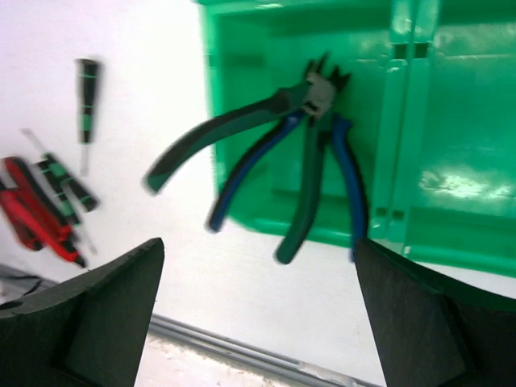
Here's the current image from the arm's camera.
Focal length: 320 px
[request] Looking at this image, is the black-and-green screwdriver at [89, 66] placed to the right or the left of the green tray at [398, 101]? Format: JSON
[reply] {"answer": "left"}
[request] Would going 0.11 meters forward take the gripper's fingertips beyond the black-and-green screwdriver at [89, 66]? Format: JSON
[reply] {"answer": false}
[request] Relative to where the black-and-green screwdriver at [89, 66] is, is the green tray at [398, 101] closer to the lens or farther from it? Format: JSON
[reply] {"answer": "closer"}
